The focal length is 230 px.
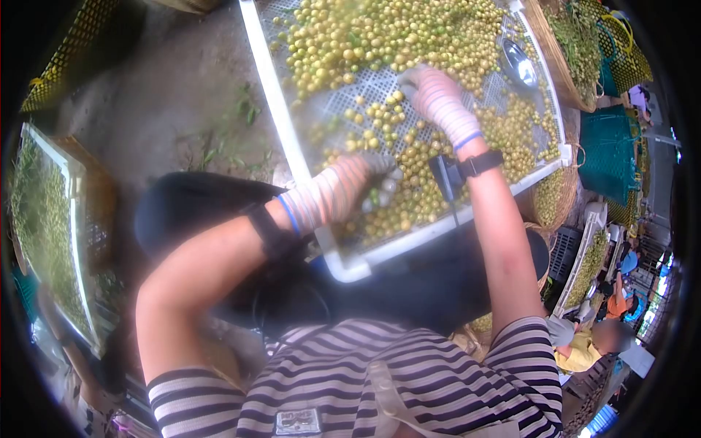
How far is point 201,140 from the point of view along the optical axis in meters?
0.529

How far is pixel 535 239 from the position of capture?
1.072 feet

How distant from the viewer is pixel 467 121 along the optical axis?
0.264 meters

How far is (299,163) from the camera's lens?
0.313 m

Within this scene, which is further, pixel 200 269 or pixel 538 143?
pixel 538 143

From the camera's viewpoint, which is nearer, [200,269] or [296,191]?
[200,269]

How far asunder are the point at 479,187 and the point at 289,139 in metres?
0.274

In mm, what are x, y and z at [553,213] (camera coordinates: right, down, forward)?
(934, -4, 692)

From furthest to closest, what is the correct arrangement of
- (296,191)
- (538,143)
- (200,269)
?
(538,143), (296,191), (200,269)

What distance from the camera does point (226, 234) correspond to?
20.0cm

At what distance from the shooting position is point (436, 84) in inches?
10.36

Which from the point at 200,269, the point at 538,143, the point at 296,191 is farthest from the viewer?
the point at 538,143

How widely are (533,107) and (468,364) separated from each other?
26.52 inches

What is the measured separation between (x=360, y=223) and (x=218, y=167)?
46.9cm

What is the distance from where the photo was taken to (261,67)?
27.1cm

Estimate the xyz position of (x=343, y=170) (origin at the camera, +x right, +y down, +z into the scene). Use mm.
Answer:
(-3, -49, 249)

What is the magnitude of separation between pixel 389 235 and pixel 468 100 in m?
0.337

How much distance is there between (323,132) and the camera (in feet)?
1.104

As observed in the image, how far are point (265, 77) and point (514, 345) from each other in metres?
0.488

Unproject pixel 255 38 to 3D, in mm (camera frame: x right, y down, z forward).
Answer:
(-146, -281, 253)

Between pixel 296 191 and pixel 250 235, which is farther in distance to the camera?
pixel 296 191

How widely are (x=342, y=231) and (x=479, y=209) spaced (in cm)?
21.6

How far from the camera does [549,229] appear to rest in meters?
0.657
